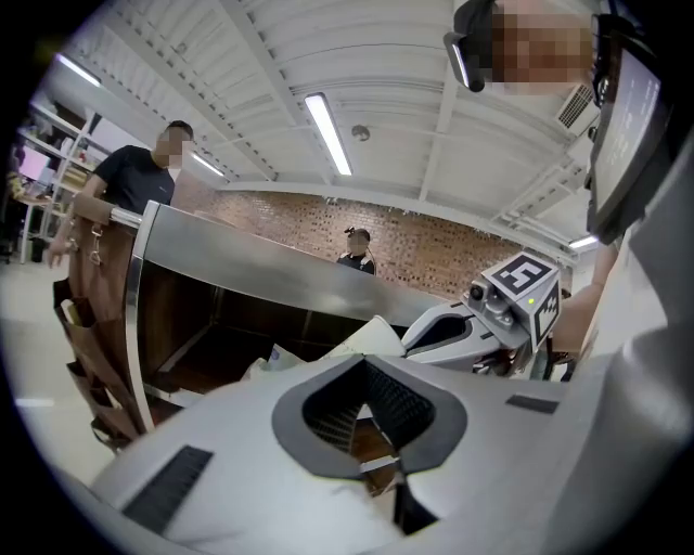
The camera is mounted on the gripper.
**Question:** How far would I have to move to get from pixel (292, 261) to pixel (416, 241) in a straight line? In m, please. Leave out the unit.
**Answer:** 2.40

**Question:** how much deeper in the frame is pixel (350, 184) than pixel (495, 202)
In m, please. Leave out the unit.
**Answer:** 0.75

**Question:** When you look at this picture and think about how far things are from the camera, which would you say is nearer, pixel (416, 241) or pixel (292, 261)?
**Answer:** pixel (292, 261)

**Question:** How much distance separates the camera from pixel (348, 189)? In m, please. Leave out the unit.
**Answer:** 2.57

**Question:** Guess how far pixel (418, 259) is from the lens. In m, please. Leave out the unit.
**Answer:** 2.29

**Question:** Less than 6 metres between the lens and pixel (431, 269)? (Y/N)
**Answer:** Y

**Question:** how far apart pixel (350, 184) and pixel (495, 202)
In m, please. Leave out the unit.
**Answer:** 2.30

